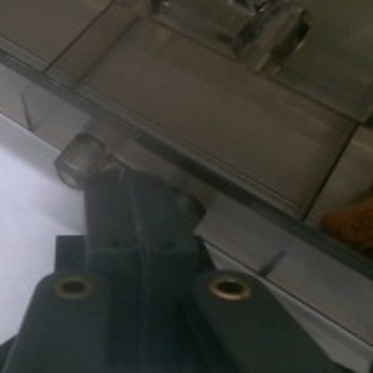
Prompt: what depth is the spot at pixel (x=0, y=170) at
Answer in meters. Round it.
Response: Roughly 0.13 meters.

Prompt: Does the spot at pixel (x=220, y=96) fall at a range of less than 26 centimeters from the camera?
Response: Yes.

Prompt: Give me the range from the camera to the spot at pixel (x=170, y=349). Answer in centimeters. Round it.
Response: Roughly 8 centimeters.

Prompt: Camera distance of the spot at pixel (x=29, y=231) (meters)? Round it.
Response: Maybe 0.12 meters.

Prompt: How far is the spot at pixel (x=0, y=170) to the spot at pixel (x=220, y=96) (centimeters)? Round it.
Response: Roughly 7 centimeters in a straight line.

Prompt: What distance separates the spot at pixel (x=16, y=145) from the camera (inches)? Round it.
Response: 5 inches.

